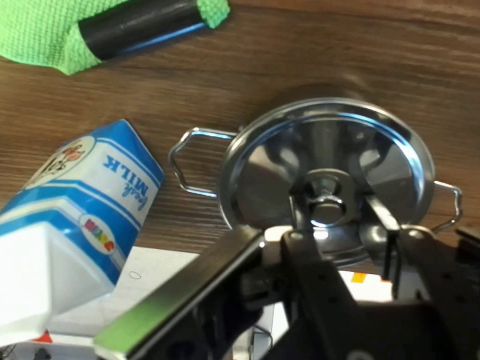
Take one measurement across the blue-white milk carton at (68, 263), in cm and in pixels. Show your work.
Actual span: about 5.4 cm
Endpoints: (6, 205), (102, 295)
Span in the image = sqrt((102 - 6)^2 + (295 - 205)^2) = 132 px
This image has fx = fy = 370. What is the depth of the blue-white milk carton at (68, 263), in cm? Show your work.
Distance = focal length * actual span / span in the image = 370 * 5.4 / 132 = 15.1 cm
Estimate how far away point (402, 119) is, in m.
0.19
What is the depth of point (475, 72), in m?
0.18
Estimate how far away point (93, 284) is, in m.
0.14
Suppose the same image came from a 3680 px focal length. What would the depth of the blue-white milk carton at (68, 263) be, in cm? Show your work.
Distance = focal length * actual span / span in the image = 3680 * 5.4 / 132 = 150.5 cm
